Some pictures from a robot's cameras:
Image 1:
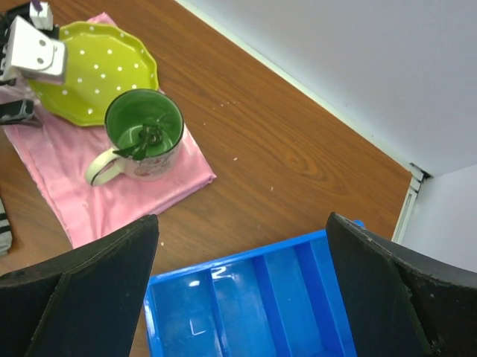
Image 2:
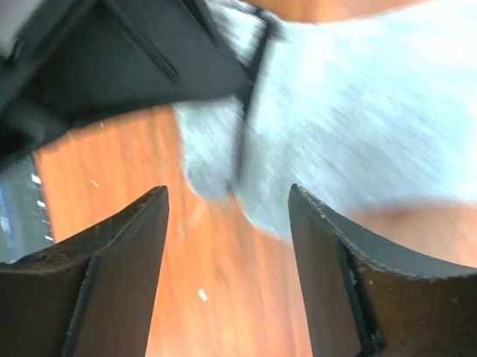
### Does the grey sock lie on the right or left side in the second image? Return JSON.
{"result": "right"}

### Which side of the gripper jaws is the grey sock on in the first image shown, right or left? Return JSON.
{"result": "left"}

